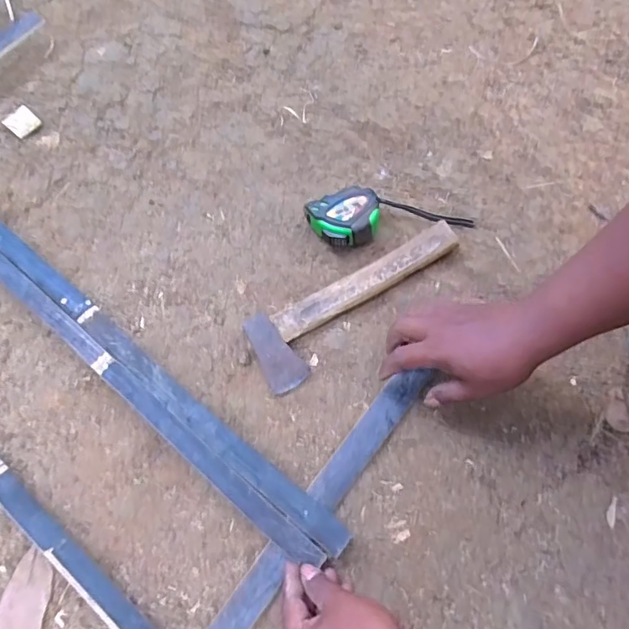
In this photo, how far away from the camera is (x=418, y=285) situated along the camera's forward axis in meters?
0.609

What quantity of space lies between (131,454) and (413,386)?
30.5 cm

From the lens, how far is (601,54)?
763 mm

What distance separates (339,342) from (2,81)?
600 mm

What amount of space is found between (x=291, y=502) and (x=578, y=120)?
0.615m

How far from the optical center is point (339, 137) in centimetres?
69.4

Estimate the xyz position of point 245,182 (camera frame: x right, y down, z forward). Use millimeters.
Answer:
(-88, -167, 665)

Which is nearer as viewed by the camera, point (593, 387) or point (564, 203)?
point (593, 387)

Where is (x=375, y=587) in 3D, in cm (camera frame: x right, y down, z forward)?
(5.8, 26.0, 49.8)

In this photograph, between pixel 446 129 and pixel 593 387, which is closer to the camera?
pixel 593 387

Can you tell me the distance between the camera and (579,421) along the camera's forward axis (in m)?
0.559

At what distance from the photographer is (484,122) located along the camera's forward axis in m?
0.706

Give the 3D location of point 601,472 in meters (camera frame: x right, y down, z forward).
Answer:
(0.297, 0.163, 0.542)

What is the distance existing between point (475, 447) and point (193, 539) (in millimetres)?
300

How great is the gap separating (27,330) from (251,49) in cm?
49.2

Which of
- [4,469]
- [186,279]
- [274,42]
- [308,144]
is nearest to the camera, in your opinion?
[4,469]

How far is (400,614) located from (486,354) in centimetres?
25.7

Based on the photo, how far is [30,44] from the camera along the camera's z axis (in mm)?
761

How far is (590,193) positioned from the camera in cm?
65.6

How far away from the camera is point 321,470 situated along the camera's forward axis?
1.725 feet

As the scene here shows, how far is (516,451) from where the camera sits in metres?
0.546

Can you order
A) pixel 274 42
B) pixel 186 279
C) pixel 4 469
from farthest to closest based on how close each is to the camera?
pixel 274 42 → pixel 186 279 → pixel 4 469

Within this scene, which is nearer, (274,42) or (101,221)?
(101,221)
